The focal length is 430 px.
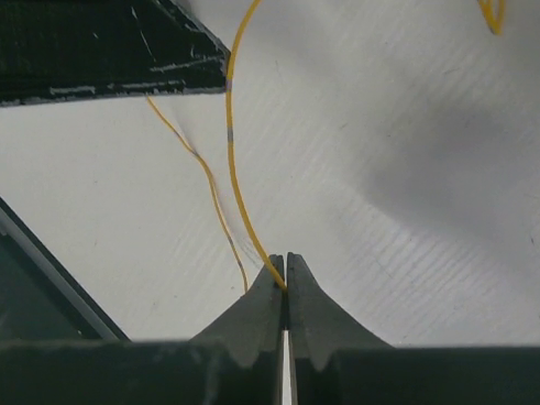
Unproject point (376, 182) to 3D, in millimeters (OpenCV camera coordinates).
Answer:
(45, -9, 181)

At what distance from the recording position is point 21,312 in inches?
13.57

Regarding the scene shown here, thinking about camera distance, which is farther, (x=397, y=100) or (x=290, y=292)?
(x=397, y=100)

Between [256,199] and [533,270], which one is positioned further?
[256,199]

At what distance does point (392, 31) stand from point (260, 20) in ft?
0.19

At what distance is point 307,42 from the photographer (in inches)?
7.05

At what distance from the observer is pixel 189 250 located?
0.24 meters

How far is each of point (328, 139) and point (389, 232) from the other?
4.9 centimetres

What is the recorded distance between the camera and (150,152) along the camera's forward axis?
9.37 inches

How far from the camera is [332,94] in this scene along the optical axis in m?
0.18

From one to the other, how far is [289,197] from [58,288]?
0.21 m

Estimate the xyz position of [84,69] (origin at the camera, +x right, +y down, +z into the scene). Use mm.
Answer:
(-45, -32, 105)

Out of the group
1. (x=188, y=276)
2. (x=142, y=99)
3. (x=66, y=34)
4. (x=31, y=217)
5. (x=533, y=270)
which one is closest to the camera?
(x=66, y=34)

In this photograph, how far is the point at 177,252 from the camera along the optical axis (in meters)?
0.25

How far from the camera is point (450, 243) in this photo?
173 mm

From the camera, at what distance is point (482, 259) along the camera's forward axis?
6.62 inches

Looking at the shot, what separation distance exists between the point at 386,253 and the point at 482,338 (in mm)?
53

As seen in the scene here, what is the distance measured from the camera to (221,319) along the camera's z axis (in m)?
0.09

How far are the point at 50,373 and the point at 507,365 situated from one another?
35mm

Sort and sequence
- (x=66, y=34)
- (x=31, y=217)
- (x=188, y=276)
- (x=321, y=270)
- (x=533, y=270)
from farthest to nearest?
(x=31, y=217)
(x=188, y=276)
(x=321, y=270)
(x=533, y=270)
(x=66, y=34)

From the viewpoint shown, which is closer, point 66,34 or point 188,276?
point 66,34

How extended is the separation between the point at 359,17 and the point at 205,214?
0.12 meters

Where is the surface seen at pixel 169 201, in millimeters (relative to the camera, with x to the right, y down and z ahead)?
(-56, -1, 241)
